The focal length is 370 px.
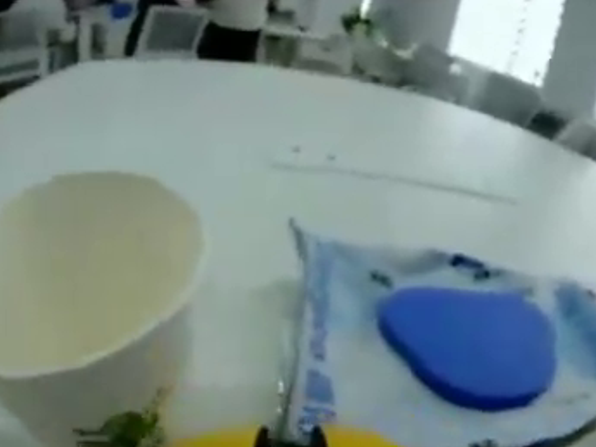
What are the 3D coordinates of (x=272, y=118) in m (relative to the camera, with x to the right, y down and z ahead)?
(-0.030, -0.128, 0.431)

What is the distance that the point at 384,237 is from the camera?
241 millimetres

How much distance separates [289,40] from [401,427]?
9.155 ft

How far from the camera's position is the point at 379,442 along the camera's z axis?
0.09m

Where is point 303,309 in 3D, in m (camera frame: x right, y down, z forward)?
(0.002, 0.036, 0.150)

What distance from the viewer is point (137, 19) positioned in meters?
1.82

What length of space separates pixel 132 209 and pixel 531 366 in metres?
0.18

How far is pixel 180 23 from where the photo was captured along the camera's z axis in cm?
188.1

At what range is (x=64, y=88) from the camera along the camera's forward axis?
1.657 ft

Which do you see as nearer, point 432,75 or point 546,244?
point 546,244

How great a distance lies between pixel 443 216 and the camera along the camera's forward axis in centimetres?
28.8

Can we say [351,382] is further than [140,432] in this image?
Yes

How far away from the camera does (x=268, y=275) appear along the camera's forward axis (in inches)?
7.42

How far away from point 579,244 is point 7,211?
1.502ft

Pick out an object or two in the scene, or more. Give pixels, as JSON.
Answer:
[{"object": "cream paper cup", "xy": [80, 301]}]

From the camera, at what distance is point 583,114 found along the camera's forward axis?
2.03 m

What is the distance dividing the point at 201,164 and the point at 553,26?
3429mm

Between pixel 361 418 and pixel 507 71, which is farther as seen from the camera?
pixel 507 71
